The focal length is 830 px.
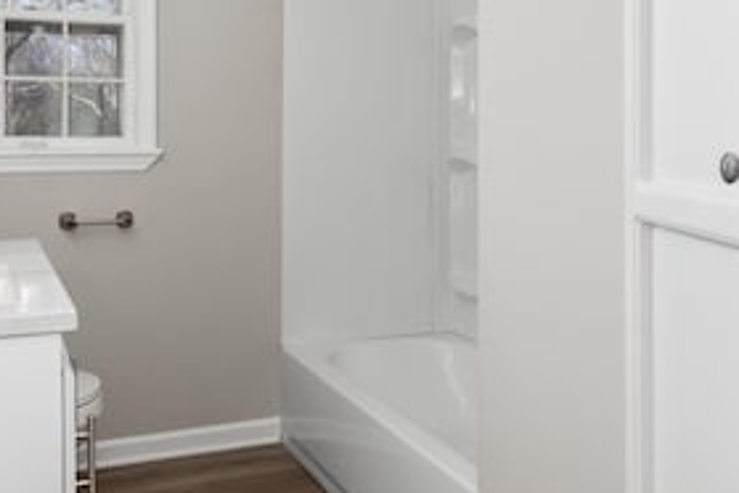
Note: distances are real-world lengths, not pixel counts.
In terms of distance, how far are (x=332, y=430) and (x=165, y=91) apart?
1.34m

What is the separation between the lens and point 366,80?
130 inches

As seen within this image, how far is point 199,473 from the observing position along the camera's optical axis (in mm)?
3008

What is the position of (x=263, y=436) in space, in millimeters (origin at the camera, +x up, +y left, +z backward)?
(-727, 422, -3306)

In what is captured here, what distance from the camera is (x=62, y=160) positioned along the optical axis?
284 cm

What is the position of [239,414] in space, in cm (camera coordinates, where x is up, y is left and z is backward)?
(-64, 51, -327)

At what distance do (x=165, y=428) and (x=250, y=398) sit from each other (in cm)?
34

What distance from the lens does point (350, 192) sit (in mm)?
3333

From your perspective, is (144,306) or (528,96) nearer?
(528,96)

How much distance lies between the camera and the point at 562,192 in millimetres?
1425

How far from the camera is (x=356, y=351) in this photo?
10.8 feet

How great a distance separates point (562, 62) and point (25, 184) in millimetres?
2081

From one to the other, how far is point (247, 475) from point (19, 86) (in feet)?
5.23

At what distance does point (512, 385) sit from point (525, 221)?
308 mm

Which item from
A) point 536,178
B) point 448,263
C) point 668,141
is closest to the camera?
point 668,141

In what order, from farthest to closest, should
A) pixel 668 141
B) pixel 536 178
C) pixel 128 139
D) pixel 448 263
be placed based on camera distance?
pixel 448 263 > pixel 128 139 > pixel 536 178 > pixel 668 141

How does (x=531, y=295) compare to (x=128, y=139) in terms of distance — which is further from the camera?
(x=128, y=139)

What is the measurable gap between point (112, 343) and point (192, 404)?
39 cm

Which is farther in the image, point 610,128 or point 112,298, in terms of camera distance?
point 112,298

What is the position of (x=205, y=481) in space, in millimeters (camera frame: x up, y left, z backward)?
(-803, 577, -2943)

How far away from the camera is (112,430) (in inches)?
119

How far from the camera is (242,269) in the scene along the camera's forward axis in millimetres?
3201

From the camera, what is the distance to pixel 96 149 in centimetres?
290
